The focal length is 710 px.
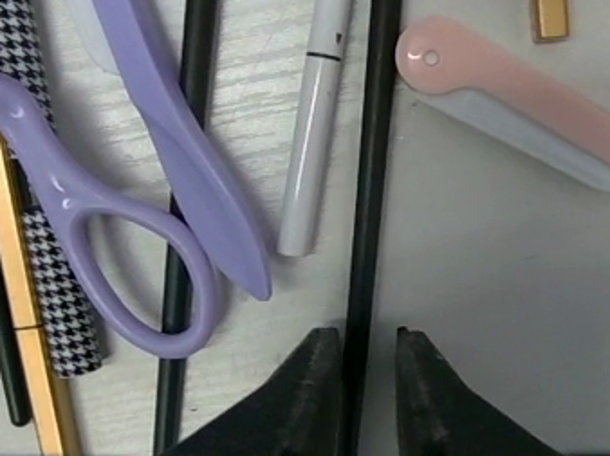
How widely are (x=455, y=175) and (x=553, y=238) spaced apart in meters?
0.024

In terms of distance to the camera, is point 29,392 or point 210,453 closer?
point 210,453

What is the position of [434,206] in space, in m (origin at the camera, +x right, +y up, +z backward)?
(0.026, 0.004, -0.144)

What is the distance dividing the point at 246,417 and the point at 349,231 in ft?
0.194

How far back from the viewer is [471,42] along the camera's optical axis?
0.448 feet

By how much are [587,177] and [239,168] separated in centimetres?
7.0

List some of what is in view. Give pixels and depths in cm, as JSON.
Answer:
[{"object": "thin black pencil", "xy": [376, 89], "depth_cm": 13.9}]

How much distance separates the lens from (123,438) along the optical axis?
159 mm

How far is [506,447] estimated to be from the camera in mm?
81

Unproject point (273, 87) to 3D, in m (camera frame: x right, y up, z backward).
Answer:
(-0.006, 0.028, -0.145)

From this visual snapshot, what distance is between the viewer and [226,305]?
15.2 cm

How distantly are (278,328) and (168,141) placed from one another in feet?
0.146

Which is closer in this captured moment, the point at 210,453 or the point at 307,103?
the point at 210,453

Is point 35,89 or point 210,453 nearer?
point 210,453

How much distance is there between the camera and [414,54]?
5.47 inches

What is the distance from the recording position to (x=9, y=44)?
0.473ft

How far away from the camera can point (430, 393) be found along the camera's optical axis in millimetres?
102

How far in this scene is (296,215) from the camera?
0.145m
